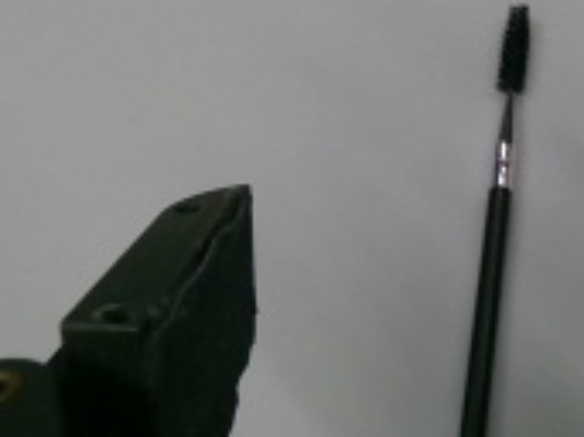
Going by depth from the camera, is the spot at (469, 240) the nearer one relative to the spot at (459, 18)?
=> yes
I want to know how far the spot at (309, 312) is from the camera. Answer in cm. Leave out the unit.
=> 18.2
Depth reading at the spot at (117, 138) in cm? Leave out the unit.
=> 21.9
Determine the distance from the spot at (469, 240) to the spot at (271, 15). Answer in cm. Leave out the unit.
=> 9.5
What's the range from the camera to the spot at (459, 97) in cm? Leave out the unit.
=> 19.6
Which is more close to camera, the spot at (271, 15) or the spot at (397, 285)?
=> spot at (397, 285)
